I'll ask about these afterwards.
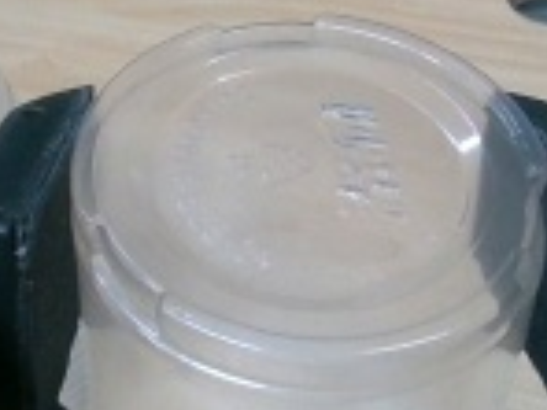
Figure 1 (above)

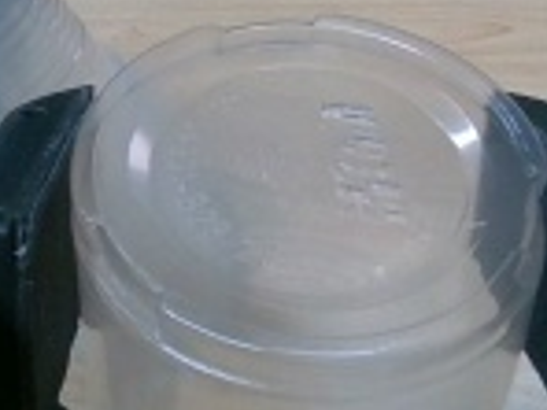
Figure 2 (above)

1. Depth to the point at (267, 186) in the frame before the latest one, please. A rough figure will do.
About 3 inches
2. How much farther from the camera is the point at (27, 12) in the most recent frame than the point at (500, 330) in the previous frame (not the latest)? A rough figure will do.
5 inches
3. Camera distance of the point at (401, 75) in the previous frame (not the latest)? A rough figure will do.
About 3 inches
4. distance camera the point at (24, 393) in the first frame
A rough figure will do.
About 3 inches
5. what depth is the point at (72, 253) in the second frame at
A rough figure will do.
About 3 inches
